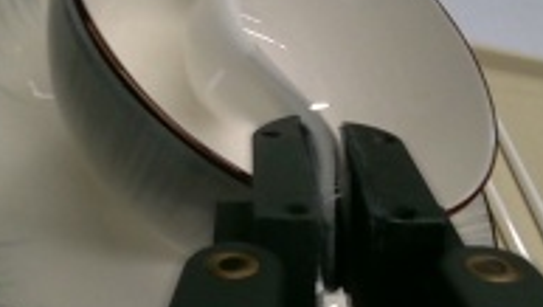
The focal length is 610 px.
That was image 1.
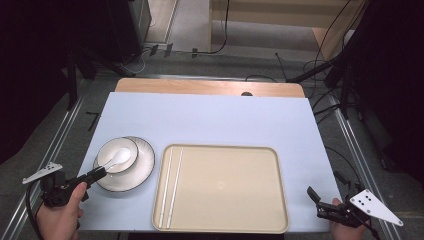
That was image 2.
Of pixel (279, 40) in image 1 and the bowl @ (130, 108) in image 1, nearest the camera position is the bowl @ (130, 108) in image 1.
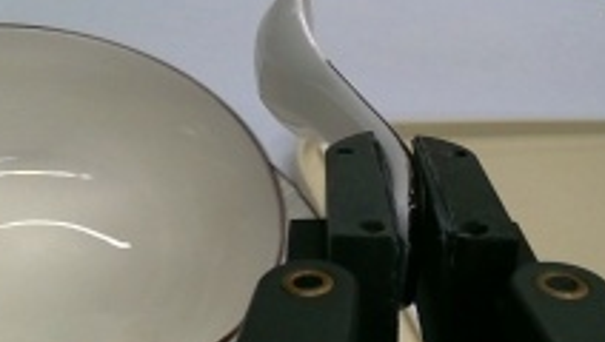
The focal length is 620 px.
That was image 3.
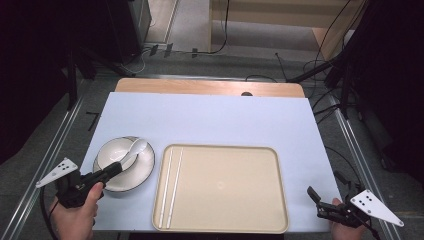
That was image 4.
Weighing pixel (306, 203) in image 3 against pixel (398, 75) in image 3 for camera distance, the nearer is pixel (306, 203) in image 3.
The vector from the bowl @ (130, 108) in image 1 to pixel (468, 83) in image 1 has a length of 11 cm.
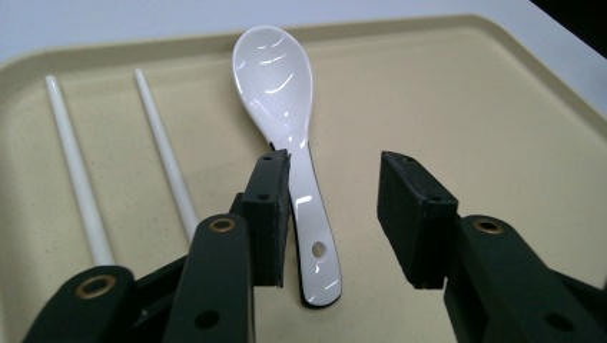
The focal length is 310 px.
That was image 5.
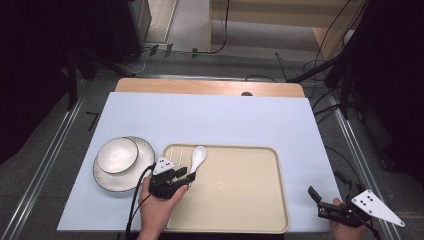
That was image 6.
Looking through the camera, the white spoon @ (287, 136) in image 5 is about 15 cm away.
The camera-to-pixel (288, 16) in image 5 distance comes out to 22 cm.
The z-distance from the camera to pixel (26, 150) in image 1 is 17 cm.
